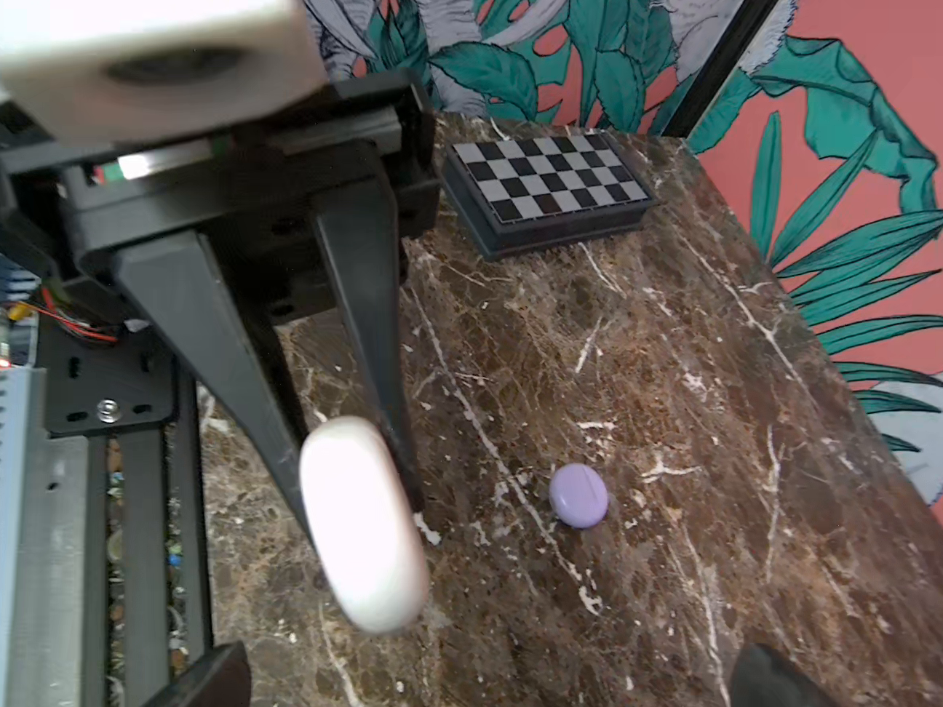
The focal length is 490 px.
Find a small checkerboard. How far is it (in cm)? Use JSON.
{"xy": [543, 191], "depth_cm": 53.8}
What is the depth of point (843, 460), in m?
0.542
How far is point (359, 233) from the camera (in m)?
0.122
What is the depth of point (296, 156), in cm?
12.1
